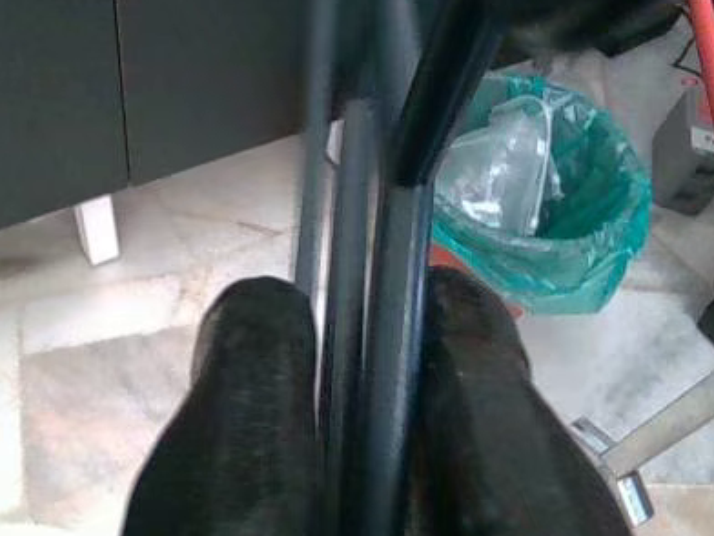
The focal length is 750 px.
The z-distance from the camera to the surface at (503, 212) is eighty-seven centimetres.
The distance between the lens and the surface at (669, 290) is one hundred fourteen centimetres.
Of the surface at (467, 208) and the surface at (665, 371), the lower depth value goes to the surface at (467, 208).
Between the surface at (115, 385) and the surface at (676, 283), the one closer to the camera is the surface at (115, 385).
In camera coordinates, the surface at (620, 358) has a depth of one hundred four centimetres.
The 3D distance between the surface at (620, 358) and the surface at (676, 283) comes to nineteen centimetres.
